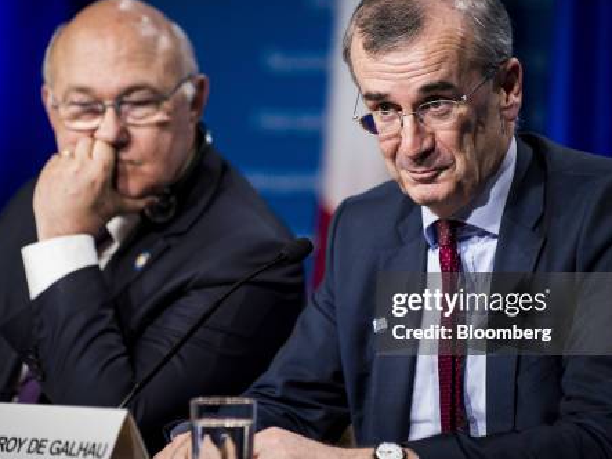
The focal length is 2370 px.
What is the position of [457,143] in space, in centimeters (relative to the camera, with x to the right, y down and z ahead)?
(29, -16, 449)

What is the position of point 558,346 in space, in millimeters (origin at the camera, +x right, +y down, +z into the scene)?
(459, 212, 4311)

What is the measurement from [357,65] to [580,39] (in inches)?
160

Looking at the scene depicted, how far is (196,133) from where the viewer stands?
633 cm

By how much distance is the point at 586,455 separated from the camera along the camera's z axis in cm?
383

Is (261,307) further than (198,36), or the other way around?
(198,36)

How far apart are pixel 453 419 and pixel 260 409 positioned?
42 cm

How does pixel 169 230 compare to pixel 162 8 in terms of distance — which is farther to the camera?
pixel 162 8

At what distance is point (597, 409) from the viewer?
3.95 metres

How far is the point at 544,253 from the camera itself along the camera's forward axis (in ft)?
14.6

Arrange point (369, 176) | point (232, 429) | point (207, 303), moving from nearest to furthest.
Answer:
point (232, 429) → point (207, 303) → point (369, 176)

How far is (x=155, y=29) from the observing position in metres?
6.03

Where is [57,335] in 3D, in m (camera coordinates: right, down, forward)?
(-0.55, 0.23, 5.25)

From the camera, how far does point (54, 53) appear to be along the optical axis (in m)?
6.11

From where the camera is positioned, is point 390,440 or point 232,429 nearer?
point 232,429

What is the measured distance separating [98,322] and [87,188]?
1.86 ft

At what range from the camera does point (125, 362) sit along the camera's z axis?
5.21 meters

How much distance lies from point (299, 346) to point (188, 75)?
4.57 ft

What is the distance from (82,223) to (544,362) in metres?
1.65

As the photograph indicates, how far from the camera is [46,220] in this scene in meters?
5.64

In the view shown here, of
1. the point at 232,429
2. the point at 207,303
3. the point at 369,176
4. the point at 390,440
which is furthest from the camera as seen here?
the point at 369,176

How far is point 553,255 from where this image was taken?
4423mm

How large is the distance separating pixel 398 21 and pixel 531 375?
28.6 inches
